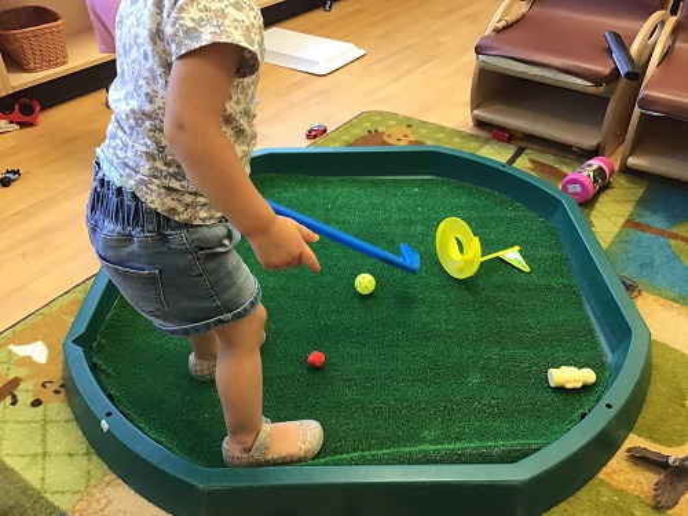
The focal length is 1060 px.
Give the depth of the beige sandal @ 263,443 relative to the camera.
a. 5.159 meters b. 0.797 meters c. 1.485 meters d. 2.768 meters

c

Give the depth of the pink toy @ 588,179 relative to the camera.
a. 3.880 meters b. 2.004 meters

b

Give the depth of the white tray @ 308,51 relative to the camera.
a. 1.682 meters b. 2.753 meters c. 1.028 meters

b

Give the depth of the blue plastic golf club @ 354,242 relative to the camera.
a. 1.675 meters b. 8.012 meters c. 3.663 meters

a

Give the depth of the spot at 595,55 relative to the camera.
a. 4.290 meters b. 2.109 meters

b

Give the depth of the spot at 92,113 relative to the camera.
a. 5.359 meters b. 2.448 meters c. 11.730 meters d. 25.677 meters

b

